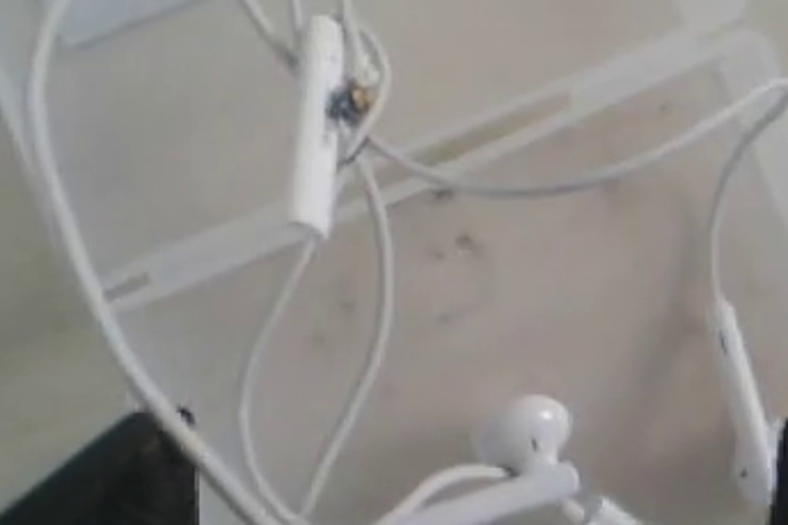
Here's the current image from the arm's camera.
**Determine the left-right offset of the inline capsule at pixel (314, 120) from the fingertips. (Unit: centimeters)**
2.6 cm left.

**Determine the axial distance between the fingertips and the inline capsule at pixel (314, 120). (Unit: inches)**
Around 1.9 in to go.

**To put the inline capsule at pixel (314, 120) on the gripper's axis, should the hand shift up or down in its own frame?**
Move the gripper up.

